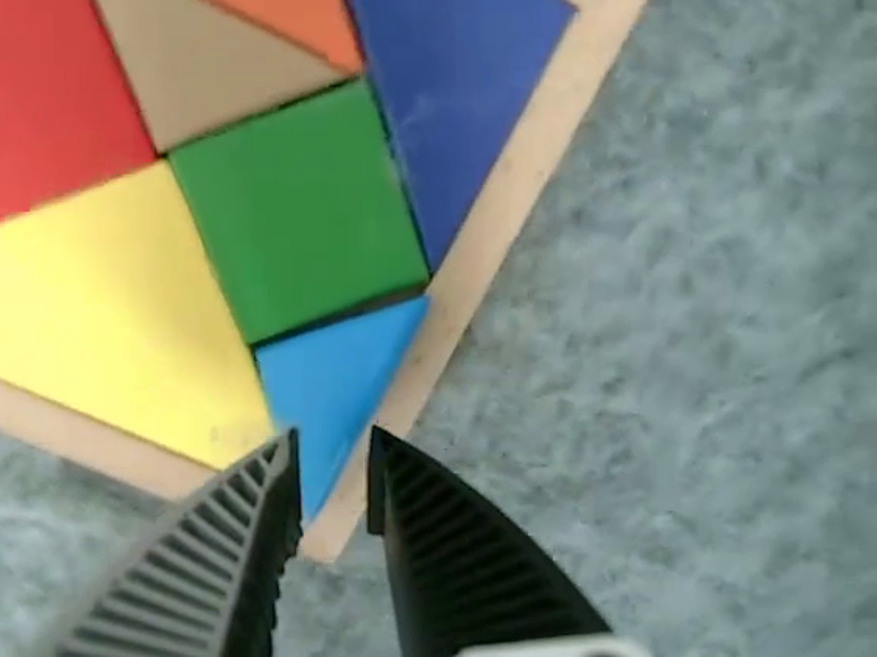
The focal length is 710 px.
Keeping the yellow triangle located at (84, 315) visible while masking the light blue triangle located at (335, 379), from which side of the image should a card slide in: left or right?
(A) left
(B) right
(B)
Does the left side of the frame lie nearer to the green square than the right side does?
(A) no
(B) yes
(B)
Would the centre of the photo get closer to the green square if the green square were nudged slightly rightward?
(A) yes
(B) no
(A)
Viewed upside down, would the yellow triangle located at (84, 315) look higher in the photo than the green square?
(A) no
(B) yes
(B)
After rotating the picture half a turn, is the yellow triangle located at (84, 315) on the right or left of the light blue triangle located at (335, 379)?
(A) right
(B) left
(A)
